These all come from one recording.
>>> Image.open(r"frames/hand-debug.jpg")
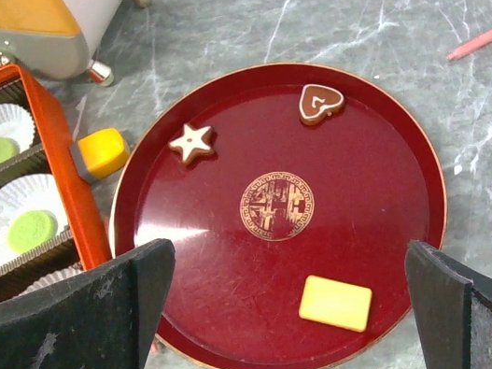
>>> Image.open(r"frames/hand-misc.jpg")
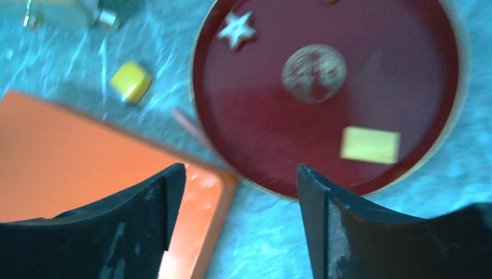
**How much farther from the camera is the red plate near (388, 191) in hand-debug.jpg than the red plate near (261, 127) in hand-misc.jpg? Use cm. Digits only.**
6.2

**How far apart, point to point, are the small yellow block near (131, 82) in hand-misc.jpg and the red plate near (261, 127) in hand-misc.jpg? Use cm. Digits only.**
18.5

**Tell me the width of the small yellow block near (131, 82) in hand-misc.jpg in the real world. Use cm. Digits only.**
4.8

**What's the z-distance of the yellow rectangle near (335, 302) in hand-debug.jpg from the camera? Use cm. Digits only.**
33.4

